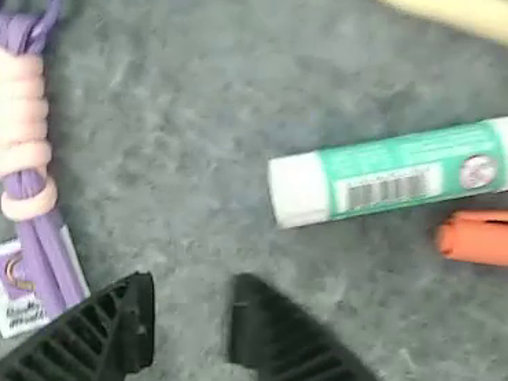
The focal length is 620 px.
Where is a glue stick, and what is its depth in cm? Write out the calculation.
Pixel: (430, 165)
Opposite edges: (424, 132), (436, 201)
Apparent size = √((436 − 424)² + (201 − 132)²) = 70 px
Physical size ≈ 1.9 cm
Distance = focal length × physical size ÷ apparent size = 620 × 1.9 ÷ 70 = 16.8 cm
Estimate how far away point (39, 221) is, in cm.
17.9
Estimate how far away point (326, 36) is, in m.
0.177
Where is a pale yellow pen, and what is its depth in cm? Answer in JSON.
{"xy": [490, 15], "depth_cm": 17.2}
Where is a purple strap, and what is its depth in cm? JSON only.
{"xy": [18, 126], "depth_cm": 17.3}
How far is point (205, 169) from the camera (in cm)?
18.5
